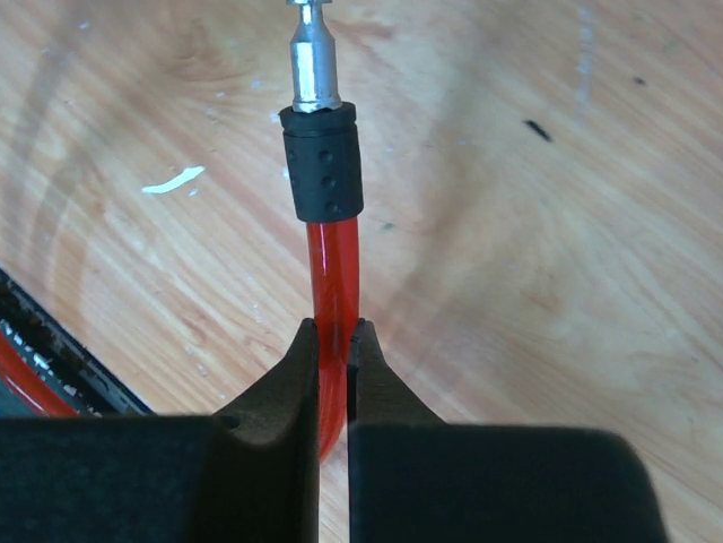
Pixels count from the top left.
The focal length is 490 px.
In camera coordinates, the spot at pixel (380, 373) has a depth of 99mm.
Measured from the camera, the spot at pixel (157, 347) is 233mm away.
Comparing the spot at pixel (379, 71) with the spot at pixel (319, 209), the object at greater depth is the spot at pixel (379, 71).
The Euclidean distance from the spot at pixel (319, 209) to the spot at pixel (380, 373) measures 40mm.
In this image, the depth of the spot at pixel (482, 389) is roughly 182mm.
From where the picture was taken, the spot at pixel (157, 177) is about 207mm away.
